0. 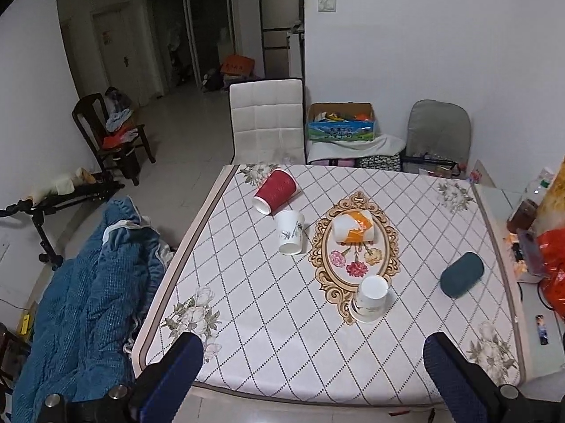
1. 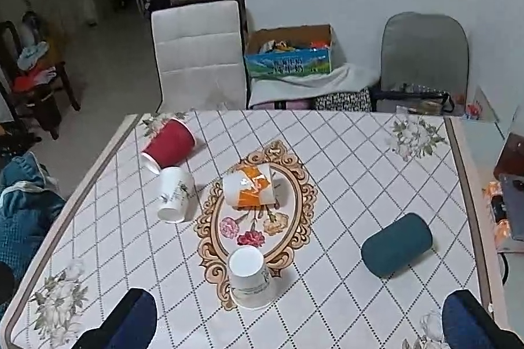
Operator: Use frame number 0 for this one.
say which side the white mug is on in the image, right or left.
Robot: Right
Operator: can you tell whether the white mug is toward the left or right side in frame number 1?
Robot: Left
